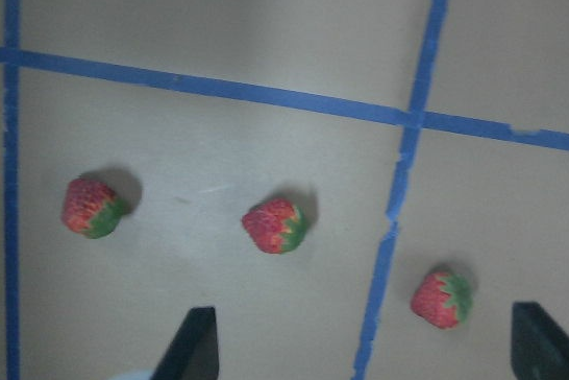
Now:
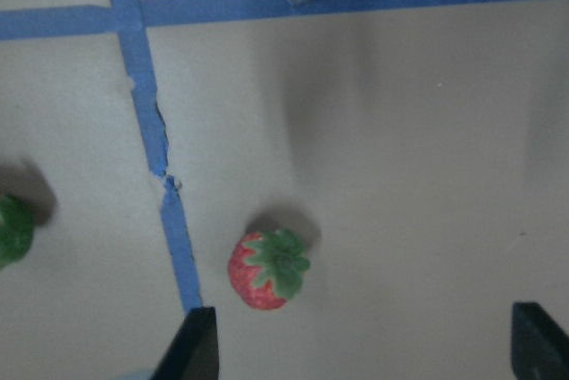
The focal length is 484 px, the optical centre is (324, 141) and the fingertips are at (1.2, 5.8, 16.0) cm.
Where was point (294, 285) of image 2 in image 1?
[466, 314]
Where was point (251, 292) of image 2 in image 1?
[438, 311]
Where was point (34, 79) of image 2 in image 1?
[343, 141]
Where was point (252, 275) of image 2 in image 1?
[444, 298]
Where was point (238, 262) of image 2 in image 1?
[433, 288]
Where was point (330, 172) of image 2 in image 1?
[499, 246]
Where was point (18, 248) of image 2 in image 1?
[299, 242]
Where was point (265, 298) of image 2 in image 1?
[447, 316]
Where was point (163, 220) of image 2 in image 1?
[379, 248]
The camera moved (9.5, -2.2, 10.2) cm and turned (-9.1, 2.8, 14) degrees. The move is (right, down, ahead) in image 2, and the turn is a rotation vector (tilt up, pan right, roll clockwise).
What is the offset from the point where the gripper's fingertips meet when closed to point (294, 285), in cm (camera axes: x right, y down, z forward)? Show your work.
Same point in image 1: (466, 314)
Lens distortion: small
Without the rotation = (466, 314) rotated by (9.1, -2.8, -14) degrees = (463, 196)
Parallax in x = 463 - 294 = 169 px
Pixels from centre = 463 - 324 = 139 px
Depth = (focal length · move right - pixels from centre · move ahead) / parallax = (484 · 9.5 - 139 · 10.2) / 169 = (4598 - 1417.8) / 169 = 3180.2 / 169 = 18.8 cm
Right of the camera = (x - centre x) · depth / focal length = (294 - 324) · 18.8 / 484 = -1.2 cm
Down from the camera = (y - centre y) · depth / focal length = (285 - 141) · 18.8 / 484 = 5.6 cm
From the fingertips = (right, down, depth) - fingertips = (-1.2, 5.6, 18.8) - (1.2, 5.8, 16.0) = (-2.4, -0.2, 2.8) cm
Would closing now pinch that exact spot? no
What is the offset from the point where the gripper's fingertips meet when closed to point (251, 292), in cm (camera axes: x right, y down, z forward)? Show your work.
Same point in image 1: (438, 311)
Lens distortion: small
Without the rotation = (438, 311) rotated by (9.1, -2.8, -14) degrees = (436, 200)
Parallax in x = 436 - 251 = 185 px
Pixels from centre = 436 - 324 = 112 px
Depth = (focal length · move right - pixels from centre · move ahead) / parallax = (484 · 9.5 - 112 · 10.2) / 185 = (4598 - 1142.4) / 185 = 3455.6 / 185 = 18.7 cm
Right of the camera = (x - centre x) · depth / focal length = (251 - 324) · 18.7 / 484 = -2.8 cm
Down from the camera = (y - centre y) · depth / focal length = (292 - 141) · 18.7 / 484 = 5.8 cm
From the fingertips = (right, down, depth) - fingertips = (-2.8, 5.8, 18.7) - (1.2, 5.8, 16.0) = (-4.0, 0.0, 2.7) cm
Would closing now pinch that exact spot? no
